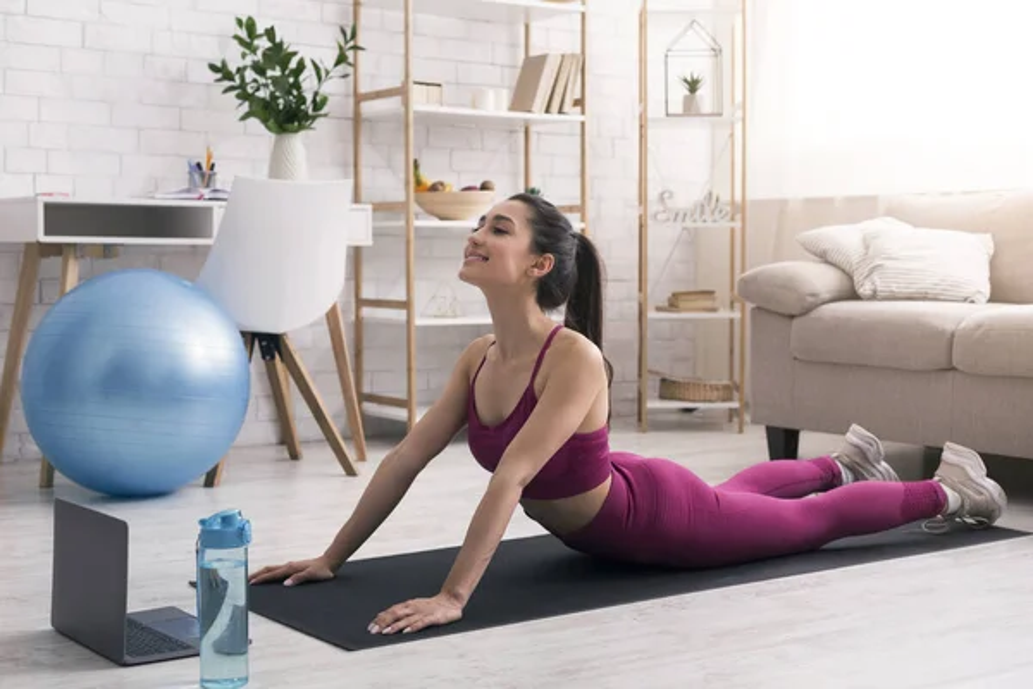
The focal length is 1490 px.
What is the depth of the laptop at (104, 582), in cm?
236.5
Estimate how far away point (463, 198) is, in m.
5.105
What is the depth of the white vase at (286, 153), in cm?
471.5
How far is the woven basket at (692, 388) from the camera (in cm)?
554.3
